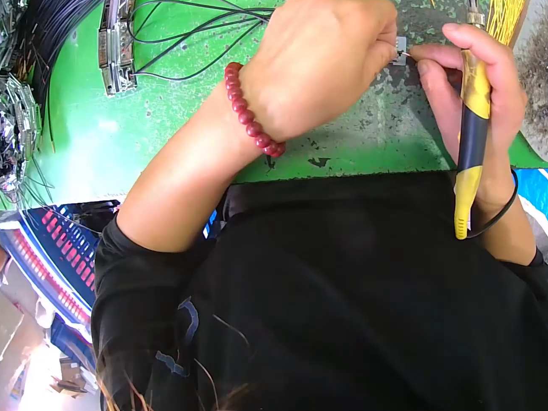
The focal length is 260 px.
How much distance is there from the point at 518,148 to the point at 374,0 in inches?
9.05

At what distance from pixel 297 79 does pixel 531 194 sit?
78.3 cm

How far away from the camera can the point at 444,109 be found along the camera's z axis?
5.53 inches

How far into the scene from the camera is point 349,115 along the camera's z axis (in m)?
0.204

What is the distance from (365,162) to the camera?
0.227 meters

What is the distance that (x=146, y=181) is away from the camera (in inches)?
7.45

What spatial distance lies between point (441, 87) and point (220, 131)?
14.5cm

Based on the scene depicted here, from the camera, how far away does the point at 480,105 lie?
10.8 cm

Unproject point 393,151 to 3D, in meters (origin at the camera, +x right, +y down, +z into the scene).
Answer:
(0.108, -0.050, 0.216)

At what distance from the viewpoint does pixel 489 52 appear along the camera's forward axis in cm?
8.2

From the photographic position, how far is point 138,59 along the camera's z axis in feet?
0.645

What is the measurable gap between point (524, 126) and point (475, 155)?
0.128m

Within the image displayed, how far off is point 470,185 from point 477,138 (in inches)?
1.29

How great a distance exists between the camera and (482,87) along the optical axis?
103 millimetres

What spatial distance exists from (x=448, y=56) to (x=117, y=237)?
0.296 m

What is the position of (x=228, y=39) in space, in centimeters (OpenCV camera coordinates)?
(-4.4, -13.3, 18.0)

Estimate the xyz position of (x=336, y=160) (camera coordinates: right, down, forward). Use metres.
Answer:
(0.057, -0.041, 0.231)

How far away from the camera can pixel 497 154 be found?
0.418 ft
